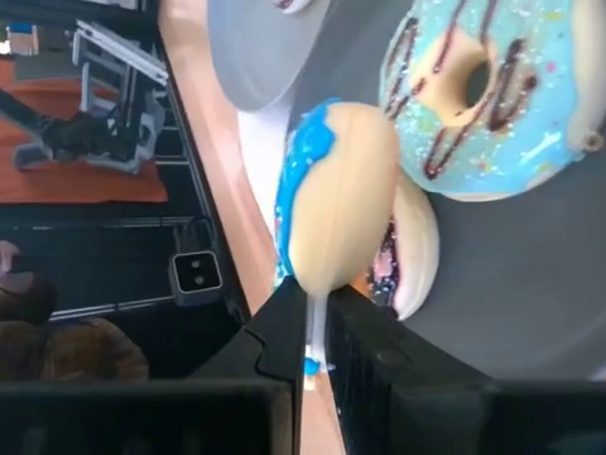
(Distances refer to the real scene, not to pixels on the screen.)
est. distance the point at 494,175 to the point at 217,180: 0.336 meters
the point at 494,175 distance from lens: 0.136 meters
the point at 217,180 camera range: 0.434 meters
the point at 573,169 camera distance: 0.132 meters
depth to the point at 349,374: 0.084 meters
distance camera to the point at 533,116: 0.123 meters
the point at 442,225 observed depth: 0.180 meters
